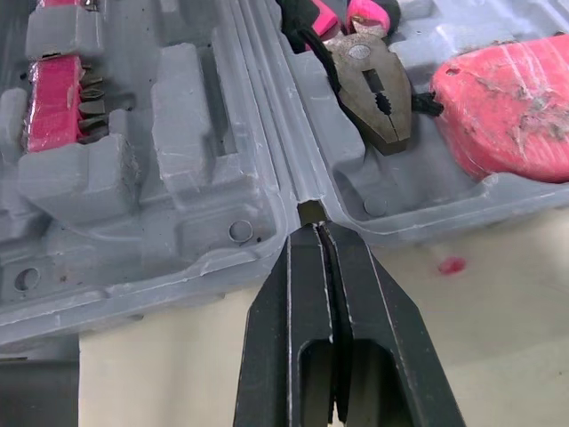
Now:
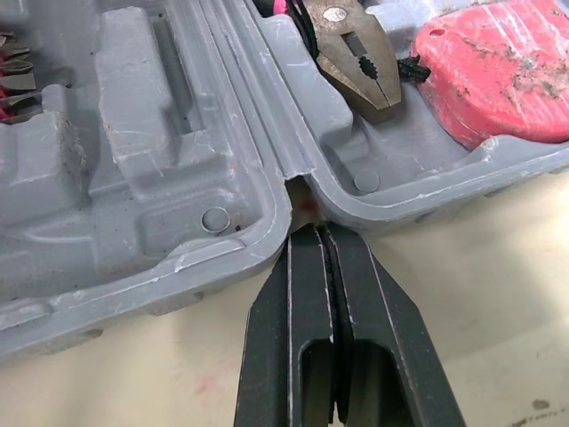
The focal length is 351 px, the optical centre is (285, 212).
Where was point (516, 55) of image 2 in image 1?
[527, 96]
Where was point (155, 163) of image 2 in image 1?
[193, 181]
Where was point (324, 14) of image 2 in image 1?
[350, 51]
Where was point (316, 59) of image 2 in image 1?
[337, 93]
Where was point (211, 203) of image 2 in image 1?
[238, 216]
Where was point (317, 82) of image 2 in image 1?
[336, 115]
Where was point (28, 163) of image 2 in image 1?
[96, 177]
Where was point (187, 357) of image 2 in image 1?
[207, 344]
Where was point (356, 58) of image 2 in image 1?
[374, 94]
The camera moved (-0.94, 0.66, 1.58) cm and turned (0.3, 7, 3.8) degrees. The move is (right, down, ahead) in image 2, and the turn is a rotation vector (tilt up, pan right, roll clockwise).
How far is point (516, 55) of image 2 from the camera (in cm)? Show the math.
Match in image 1: (527, 96)
Lens distortion: small
Corrected for the turn = (527, 96) rotated by (-0.3, -7, -3.8) degrees = (461, 93)
Shift in x = 461 - 516 = -55 px
Pixels from centre = 461 - 285 = 176 px
Depth = (focal length * move right - pixels from centre * move ahead) / shift = (351 * (-0.94) - 176 * 1.58) / (-55) = (-329.94 - 278.08) / (-55) = -608.02 / (-55) = 11.1 cm
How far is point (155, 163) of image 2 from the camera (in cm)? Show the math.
Match in image 1: (193, 181)
Lens distortion: small
Corrected for the turn = (193, 181) rotated by (-0.3, -7, -3.8) degrees = (144, 189)
Shift in y = 189 - 163 = 26 px
Pixels from centre = 189 - 212 = -23 px
Depth = (focal length * move down - pixels from centre * move ahead) / shift = (351 * 0.66 - (-23) * 1.58) / 26 = (231.66 - (-36.34)) / 26 = 268 / 26 = 10.3 cm
